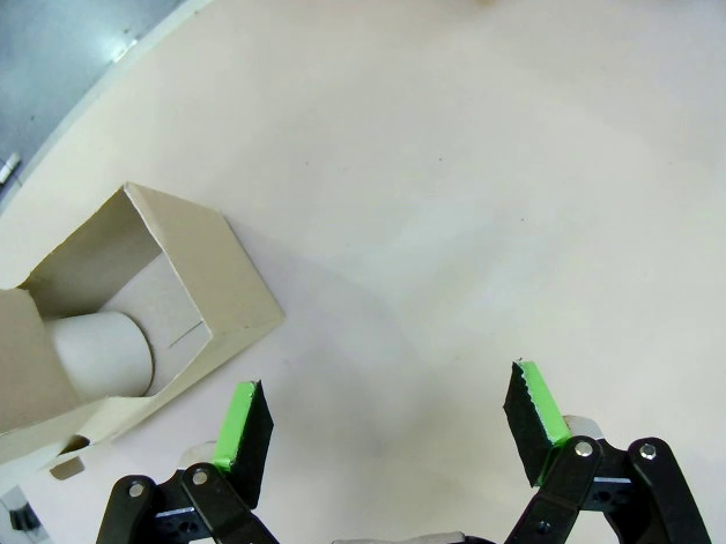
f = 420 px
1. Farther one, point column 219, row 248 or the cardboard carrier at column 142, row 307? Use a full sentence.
Of point column 219, row 248 and the cardboard carrier at column 142, row 307, the one with the larger depth is the cardboard carrier at column 142, row 307.
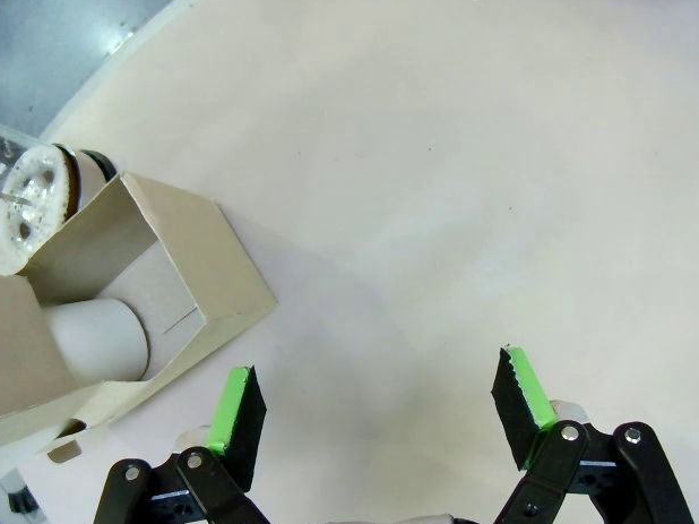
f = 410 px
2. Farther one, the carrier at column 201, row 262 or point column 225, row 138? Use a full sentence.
Of the carrier at column 201, row 262 and point column 225, row 138, the one with the larger depth is point column 225, row 138.
